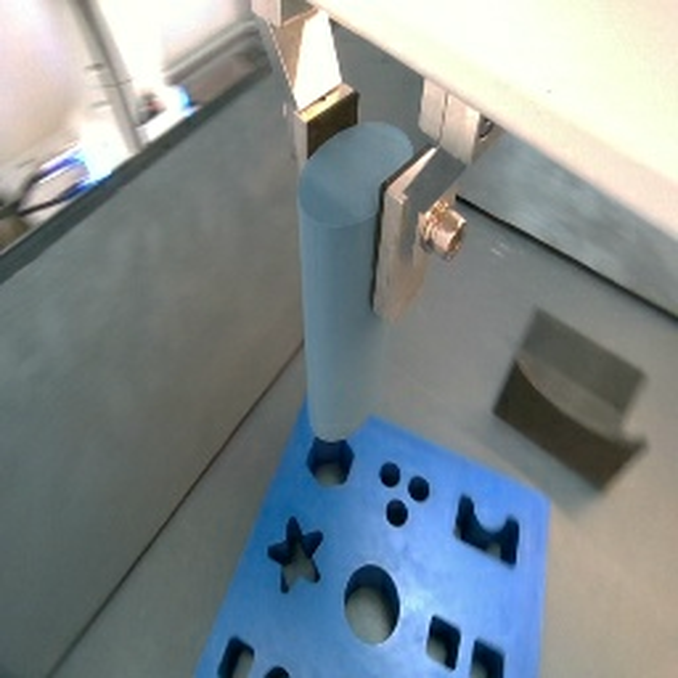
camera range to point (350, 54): 55 centimeters
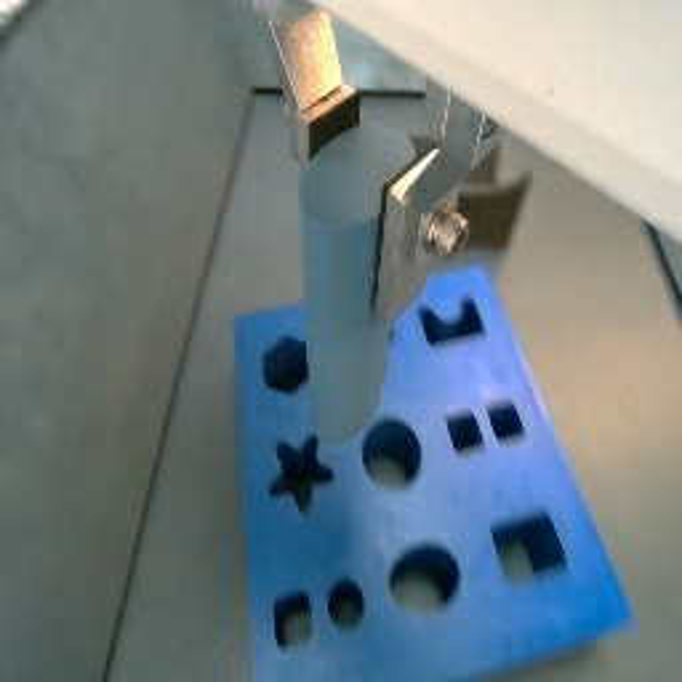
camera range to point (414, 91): 59 centimeters
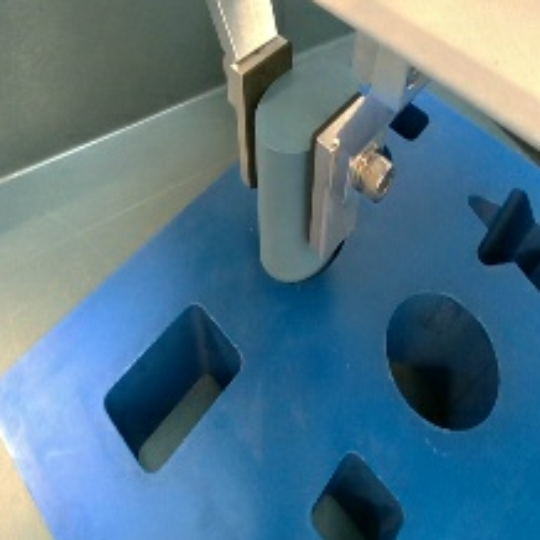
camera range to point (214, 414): 13 centimeters
